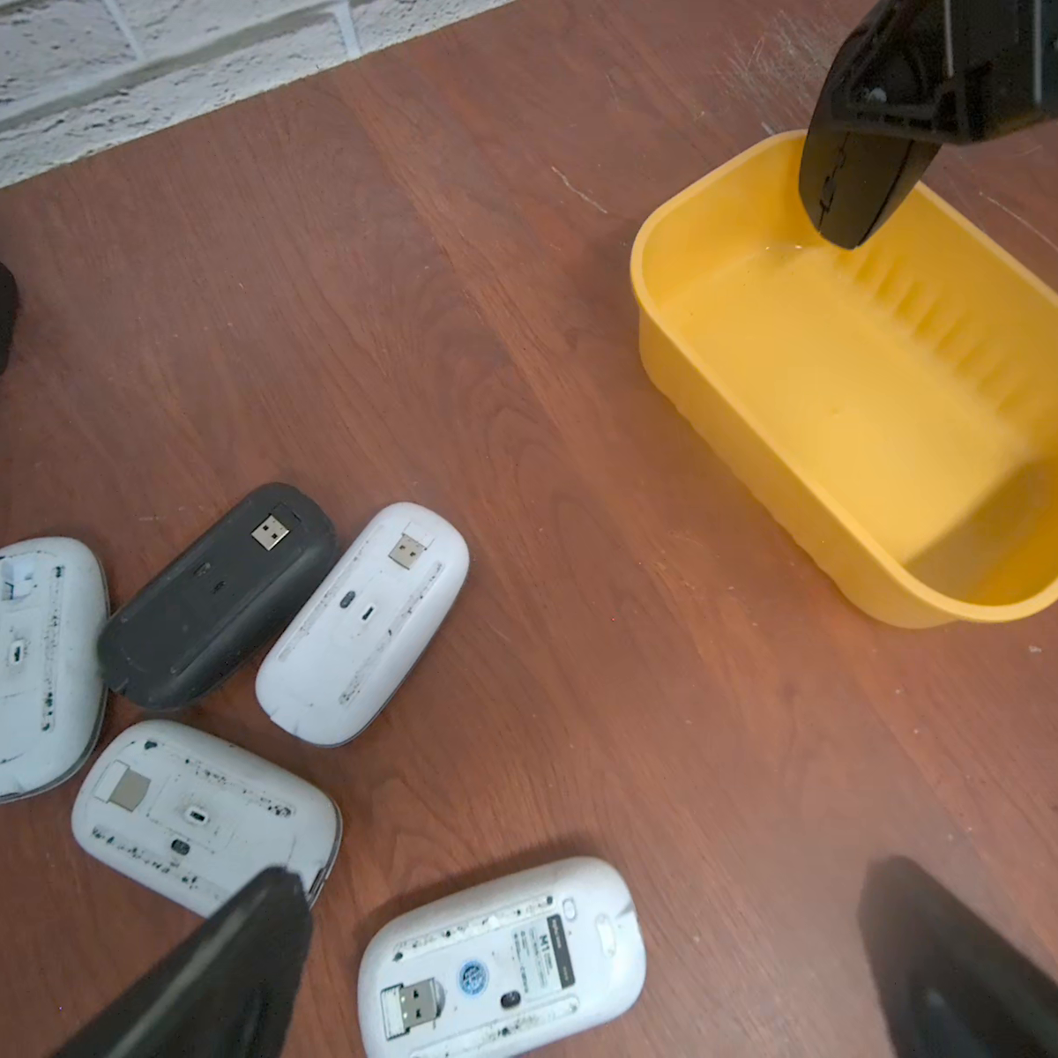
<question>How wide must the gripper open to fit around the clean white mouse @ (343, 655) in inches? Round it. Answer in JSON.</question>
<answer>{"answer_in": 2}</answer>
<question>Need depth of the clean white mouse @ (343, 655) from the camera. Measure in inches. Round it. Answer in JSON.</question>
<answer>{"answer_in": 10}</answer>
